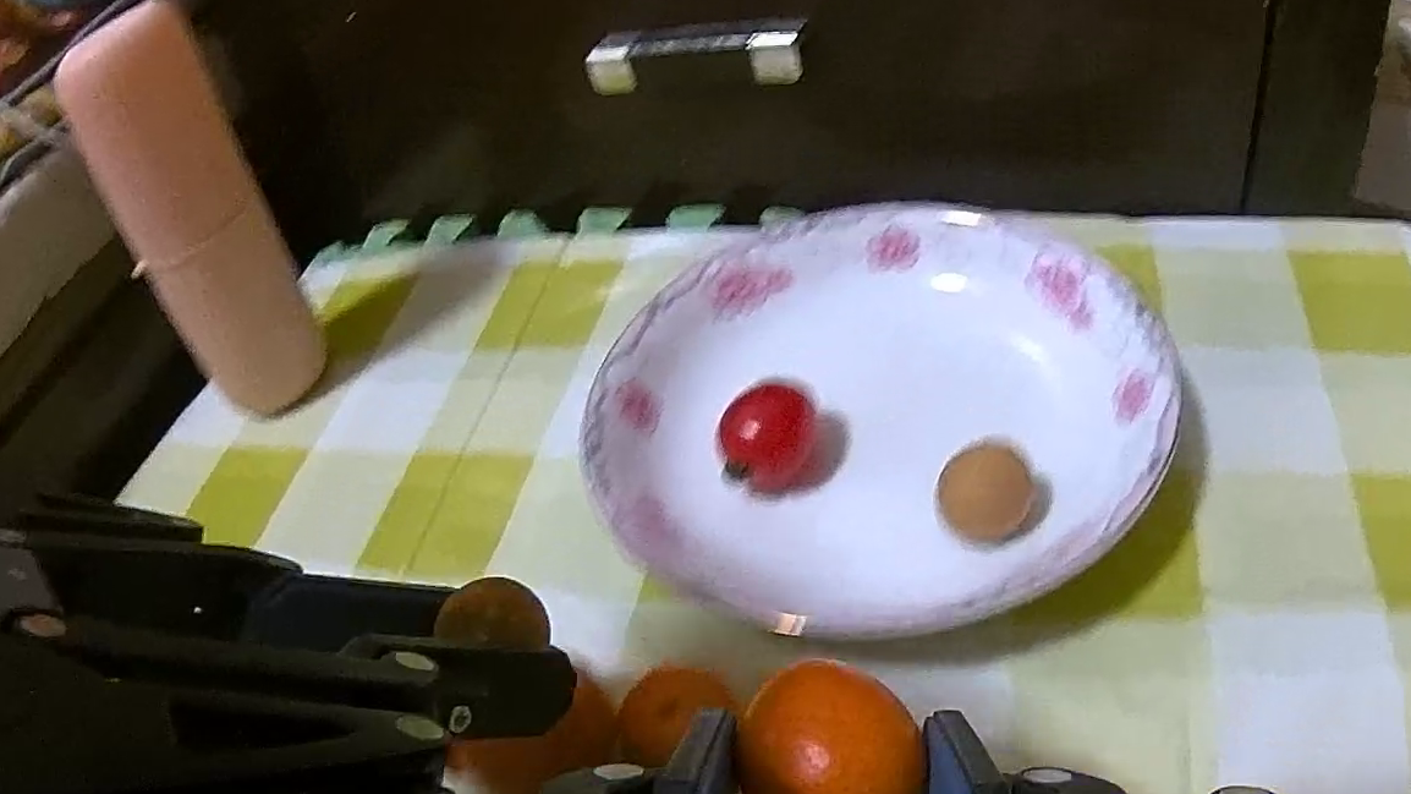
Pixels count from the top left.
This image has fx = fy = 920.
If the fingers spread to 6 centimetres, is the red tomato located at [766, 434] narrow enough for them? yes
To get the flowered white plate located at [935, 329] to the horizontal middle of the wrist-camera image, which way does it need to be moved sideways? left
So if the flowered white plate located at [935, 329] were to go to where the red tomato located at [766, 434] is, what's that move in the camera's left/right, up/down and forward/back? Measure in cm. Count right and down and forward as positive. [-5.7, 4.2, -4.8]
